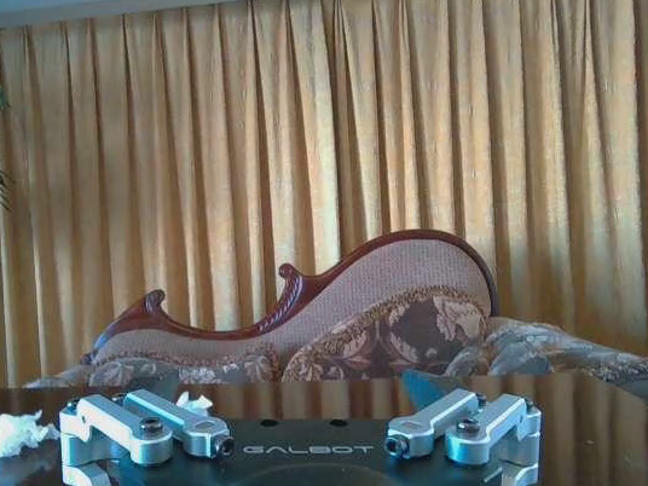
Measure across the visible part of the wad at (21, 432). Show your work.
Actual span ≈ 3.8 cm
Edge pixels: (19, 414), (23, 448)
Apparent span = √((23 - 19)² + (448 - 414)²) = 34 px
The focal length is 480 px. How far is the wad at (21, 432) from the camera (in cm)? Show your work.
Distance = focal length × actual span / apparent span = 480 × 3.8 / 34 = 53.6 cm
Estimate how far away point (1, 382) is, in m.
2.617
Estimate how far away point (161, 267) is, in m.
2.537
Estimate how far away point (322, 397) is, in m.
0.668
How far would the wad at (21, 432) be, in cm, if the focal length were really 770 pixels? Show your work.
Distance = focal length × actual span / apparent span = 770 × 3.8 / 34 = 86.1 cm
